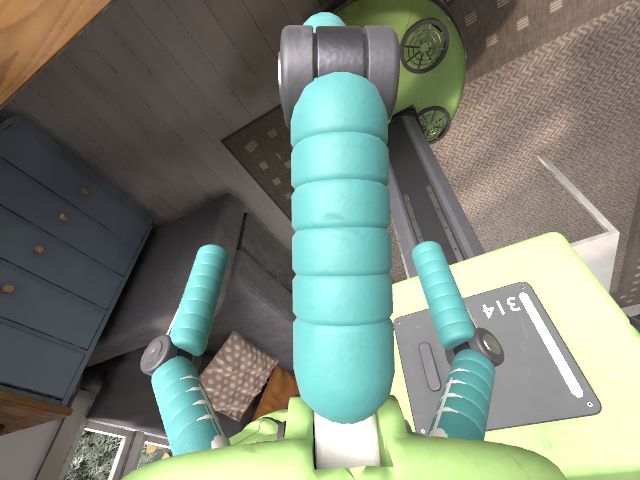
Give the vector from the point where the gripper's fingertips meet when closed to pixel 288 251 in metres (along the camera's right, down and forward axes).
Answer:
(-0.185, 0.083, 1.727)

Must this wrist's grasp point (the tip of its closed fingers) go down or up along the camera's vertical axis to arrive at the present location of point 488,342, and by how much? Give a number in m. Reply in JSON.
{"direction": "down", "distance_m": 0.052}

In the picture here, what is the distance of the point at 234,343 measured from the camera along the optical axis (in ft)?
5.303

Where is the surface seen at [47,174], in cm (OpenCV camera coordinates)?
(-103.7, -24.9, 120.8)

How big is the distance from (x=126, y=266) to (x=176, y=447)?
1.501 metres

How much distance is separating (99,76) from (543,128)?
1752 millimetres

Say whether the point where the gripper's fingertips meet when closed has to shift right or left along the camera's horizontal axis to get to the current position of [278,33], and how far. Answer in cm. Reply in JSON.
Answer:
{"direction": "left", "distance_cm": 14.0}

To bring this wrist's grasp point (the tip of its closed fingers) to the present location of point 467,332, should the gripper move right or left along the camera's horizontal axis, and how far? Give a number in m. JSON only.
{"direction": "right", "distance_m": 0.053}

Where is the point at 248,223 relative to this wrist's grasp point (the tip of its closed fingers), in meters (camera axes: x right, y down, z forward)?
(-0.349, -0.065, 1.416)

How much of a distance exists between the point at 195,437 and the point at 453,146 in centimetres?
151.3

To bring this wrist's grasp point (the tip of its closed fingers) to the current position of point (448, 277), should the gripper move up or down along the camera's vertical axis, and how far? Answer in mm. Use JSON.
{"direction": "down", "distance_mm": 31}

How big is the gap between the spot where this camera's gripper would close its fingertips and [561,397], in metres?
0.296

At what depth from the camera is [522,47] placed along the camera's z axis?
1.114 m

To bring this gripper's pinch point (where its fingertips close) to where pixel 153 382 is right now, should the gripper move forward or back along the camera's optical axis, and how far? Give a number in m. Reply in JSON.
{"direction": "back", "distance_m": 0.025}

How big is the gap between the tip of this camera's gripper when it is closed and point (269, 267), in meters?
1.469

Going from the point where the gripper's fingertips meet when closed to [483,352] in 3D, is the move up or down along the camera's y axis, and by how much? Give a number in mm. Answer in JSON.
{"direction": "down", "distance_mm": 55}

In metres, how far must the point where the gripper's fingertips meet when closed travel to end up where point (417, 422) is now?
0.290

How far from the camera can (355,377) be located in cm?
3.8

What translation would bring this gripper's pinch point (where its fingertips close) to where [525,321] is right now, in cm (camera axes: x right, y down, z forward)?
(20.9, 9.9, 19.4)

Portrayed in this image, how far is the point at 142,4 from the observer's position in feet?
3.276
